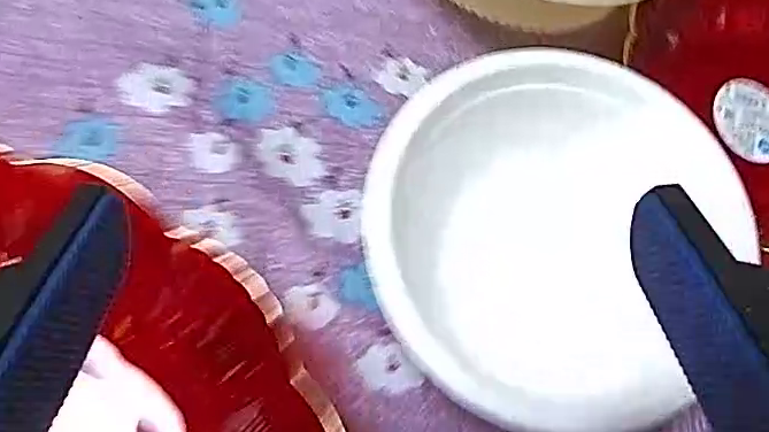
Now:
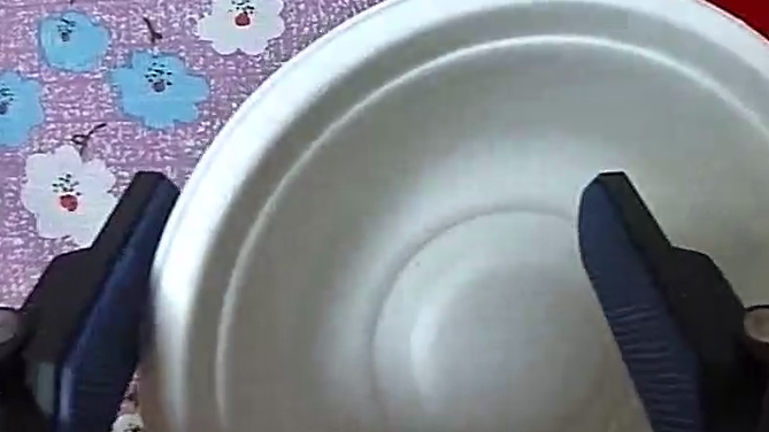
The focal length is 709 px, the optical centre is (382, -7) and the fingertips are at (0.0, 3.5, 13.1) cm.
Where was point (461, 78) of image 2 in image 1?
[529, 101]
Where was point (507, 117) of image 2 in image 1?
[549, 130]
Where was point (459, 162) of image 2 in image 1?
[531, 151]
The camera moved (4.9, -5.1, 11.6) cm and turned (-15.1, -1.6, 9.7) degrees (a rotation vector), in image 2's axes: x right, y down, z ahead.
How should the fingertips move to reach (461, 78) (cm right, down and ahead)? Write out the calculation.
Same point in image 1: (529, 101)
Lens distortion: small
With the camera's turn undone = (529, 101) rotated by (15.1, 1.6, -9.7) degrees = (550, -114)
Shift in y = -114 - 78 = -192 px
Pixels from centre = -114 - (-7) = -107 px
Depth = (focal length * move down - pixels from centre * move ahead) / shift = (709 * (-5.1) - (-107) * 11.6) / (-192) = (-3615.9 - (-1241.2)) / (-192) = -2374.7 / (-192) = 12.4 cm
Right of the camera = (x - centre x) * depth / focal length = (461 - 382) * 12.4 / 709 = 1.4 cm
Down from the camera = (y - centre y) * depth / focal length = (78 - (-7)) * 12.4 / 709 = 1.5 cm
Offset = (right, down, depth) - fingertips = (1.4, 1.5, 12.4) - (0.0, 3.5, 13.1) = (1.4, -2.0, -0.7) cm
Would closing now pinch that exact spot? no
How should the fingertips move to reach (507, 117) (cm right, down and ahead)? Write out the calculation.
Same point in image 1: (549, 130)
Lens distortion: small
With the camera's turn undone = (549, 130) rotated by (15.1, 1.6, -9.7) degrees = (573, -89)
Shift in y = -89 - 117 = -206 px
Pixels from centre = -89 - (-7) = -82 px
Depth = (focal length * move down - pixels from centre * move ahead) / shift = (709 * (-5.1) - (-82) * 11.6) / (-206) = (-3615.9 - (-951.2)) / (-206) = -2664.7 / (-206) = 12.9 cm
Right of the camera = (x - centre x) * depth / focal length = (507 - 382) * 12.9 / 709 = 2.3 cm
Down from the camera = (y - centre y) * depth / focal length = (117 - (-7)) * 12.9 / 709 = 2.3 cm
Offset = (right, down, depth) - fingertips = (2.3, 2.3, 12.9) - (0.0, 3.5, 13.1) = (2.3, -1.2, -0.2) cm
Would closing now pinch that exact spot? maybe
